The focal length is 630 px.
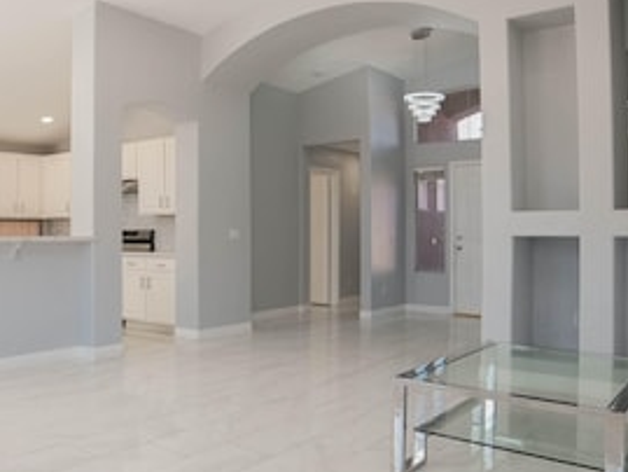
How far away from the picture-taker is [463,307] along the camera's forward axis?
9.12 meters

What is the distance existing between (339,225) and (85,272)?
4872mm

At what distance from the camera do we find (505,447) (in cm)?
286

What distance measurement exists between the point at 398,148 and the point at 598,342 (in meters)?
5.16

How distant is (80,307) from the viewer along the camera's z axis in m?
5.30

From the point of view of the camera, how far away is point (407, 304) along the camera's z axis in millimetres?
9459

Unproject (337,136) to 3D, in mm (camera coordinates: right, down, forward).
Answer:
(230, -1344, 8668)

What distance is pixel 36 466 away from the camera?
2751 millimetres

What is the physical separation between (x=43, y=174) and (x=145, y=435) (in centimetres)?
687

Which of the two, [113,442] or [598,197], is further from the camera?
[598,197]

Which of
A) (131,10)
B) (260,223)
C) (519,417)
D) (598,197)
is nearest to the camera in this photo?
(519,417)

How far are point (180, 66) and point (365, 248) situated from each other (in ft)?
11.8

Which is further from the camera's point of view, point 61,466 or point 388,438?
point 388,438

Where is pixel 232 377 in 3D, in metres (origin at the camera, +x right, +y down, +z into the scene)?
(-0.66, 1.07, 4.77)

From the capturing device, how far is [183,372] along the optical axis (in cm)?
489

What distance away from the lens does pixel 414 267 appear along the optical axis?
9.40m

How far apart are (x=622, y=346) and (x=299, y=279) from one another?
472 centimetres

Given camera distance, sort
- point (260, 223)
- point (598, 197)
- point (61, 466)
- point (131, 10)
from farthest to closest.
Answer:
point (260, 223), point (131, 10), point (598, 197), point (61, 466)

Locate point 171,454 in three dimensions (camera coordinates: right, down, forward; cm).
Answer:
(-72, 108, 304)

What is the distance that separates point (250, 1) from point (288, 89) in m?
2.84

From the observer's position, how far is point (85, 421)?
3.47 meters

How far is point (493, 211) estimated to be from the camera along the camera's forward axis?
16.0 ft

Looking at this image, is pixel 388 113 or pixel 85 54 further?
pixel 388 113
